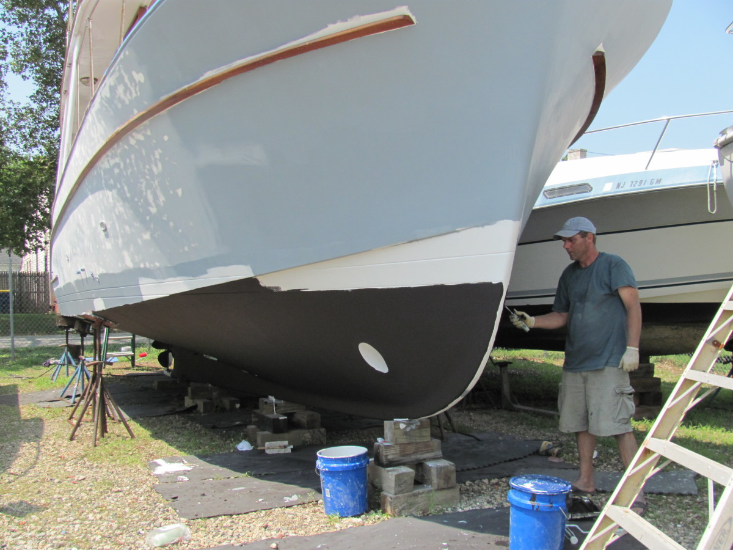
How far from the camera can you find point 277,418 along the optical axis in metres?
4.01

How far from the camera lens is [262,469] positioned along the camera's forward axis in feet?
11.5

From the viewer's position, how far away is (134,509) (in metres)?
2.91

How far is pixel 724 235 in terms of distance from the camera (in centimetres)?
452

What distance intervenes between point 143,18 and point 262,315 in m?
1.57

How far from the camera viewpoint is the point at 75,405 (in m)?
5.41

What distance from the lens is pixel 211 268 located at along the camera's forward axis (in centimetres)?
288

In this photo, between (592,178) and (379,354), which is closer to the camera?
(379,354)

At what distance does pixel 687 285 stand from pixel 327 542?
3.77 metres

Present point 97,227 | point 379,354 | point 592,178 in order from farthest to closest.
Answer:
1. point 592,178
2. point 97,227
3. point 379,354

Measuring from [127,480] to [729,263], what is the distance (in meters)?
4.72

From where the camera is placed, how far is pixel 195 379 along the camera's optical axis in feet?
20.6

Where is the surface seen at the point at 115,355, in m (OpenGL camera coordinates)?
(-3.14, -1.01, -7.13)

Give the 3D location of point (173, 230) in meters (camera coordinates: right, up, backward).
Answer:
(-1.02, 0.24, -3.00)

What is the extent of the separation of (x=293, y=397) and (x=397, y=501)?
1.52 m

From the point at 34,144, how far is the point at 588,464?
688 inches

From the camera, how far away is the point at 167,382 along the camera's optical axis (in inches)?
277

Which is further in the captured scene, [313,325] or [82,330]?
[82,330]

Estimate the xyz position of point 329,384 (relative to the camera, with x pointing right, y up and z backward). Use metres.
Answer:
(-0.22, -0.64, -3.33)

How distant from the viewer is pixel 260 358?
11.8 feet

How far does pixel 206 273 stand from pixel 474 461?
2.13 meters

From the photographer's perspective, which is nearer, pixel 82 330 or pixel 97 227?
pixel 97 227

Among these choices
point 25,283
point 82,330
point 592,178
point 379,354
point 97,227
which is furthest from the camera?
point 25,283
